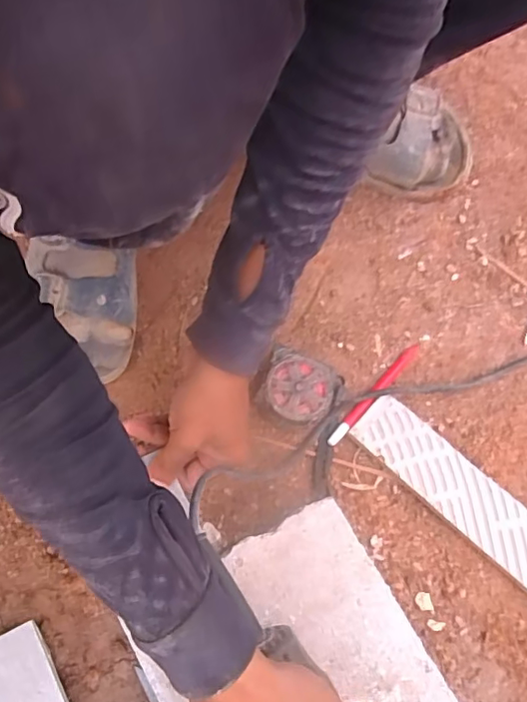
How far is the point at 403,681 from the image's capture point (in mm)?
400

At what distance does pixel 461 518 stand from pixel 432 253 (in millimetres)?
277

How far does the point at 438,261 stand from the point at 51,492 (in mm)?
508

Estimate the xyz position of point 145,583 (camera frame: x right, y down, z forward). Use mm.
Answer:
(-58, 113, 246)

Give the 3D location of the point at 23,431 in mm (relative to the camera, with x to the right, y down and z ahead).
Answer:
(-114, 40, 242)

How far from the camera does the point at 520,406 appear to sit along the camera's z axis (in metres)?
0.591

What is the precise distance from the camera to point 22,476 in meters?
0.240

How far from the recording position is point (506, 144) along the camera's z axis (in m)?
0.726

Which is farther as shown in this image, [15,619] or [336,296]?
[336,296]

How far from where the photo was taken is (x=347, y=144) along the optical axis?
1.151ft

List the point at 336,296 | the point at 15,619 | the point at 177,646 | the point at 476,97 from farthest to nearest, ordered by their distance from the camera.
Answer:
the point at 476,97
the point at 336,296
the point at 15,619
the point at 177,646

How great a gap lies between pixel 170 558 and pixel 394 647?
24.1 centimetres

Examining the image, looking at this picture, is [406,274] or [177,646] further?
[406,274]

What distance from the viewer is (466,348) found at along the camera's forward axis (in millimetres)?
604

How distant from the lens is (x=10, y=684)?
0.378 m

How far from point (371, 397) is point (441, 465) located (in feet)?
0.290

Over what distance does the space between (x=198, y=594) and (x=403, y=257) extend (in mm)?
466

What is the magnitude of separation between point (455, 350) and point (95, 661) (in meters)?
0.452

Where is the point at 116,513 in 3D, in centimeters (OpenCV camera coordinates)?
(-7.2, 8.1, 25.1)

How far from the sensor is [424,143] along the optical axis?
2.117 ft

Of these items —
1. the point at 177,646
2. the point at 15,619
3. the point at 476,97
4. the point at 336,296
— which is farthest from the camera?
the point at 476,97

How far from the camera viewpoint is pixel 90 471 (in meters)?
0.252

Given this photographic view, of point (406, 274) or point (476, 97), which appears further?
point (476, 97)
